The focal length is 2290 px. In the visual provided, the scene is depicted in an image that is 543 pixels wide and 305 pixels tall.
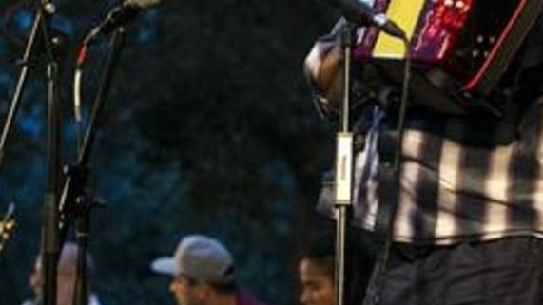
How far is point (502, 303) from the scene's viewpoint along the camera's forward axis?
4.23 m

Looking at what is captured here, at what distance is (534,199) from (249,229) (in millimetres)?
26551

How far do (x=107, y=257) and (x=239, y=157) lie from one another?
21.2 meters

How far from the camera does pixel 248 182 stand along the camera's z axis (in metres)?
21.4

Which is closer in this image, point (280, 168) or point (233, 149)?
point (233, 149)

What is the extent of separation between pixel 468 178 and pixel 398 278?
233 mm

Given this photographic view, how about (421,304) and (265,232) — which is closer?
(421,304)

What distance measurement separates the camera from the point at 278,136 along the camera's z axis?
20.7 m

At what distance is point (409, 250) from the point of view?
14.1 ft

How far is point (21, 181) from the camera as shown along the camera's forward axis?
3485 cm

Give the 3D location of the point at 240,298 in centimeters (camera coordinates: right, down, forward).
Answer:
(-13, 63, 988)

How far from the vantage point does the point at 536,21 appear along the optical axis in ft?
13.7

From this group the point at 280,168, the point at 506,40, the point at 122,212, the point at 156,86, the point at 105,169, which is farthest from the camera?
the point at 122,212

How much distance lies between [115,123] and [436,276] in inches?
664

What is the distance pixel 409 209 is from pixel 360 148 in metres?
0.19

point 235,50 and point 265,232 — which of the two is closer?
point 235,50

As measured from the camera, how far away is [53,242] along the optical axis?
4897mm

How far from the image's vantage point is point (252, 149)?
20970mm

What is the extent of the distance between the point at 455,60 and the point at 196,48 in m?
16.3

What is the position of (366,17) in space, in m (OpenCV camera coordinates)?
(0.17, -0.25, 4.17)

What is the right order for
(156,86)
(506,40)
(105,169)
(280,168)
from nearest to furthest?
(506,40) → (156,86) → (280,168) → (105,169)

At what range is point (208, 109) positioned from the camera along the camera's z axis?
20.8m

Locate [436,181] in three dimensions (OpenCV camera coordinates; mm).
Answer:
(309, 55, 4296)
